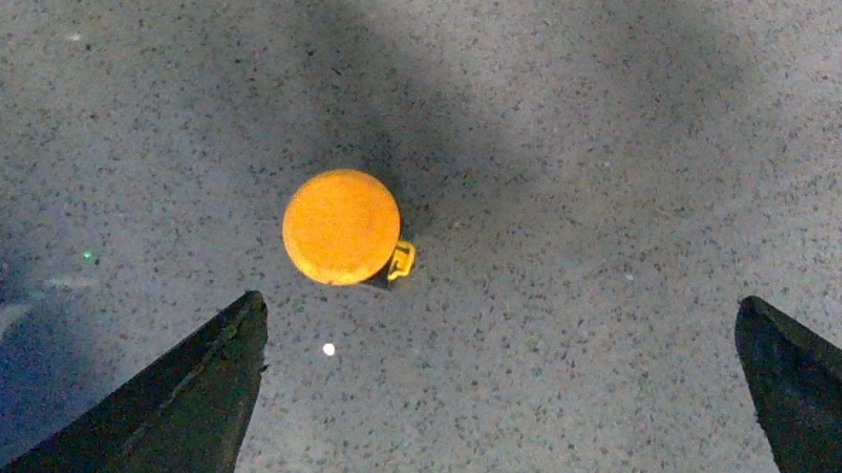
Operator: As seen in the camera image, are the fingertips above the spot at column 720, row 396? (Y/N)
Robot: Y.
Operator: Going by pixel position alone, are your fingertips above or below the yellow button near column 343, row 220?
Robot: In the shot, the fingertips are below the yellow button near column 343, row 220.
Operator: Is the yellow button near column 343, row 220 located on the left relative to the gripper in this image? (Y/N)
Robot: Y
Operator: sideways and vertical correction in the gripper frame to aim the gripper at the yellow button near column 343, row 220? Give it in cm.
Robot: It's 4.4 cm to the left and 3.3 cm down in the gripper's frame.
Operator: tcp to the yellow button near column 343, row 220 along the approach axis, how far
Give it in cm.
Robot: 7.7 cm from the fingertips.
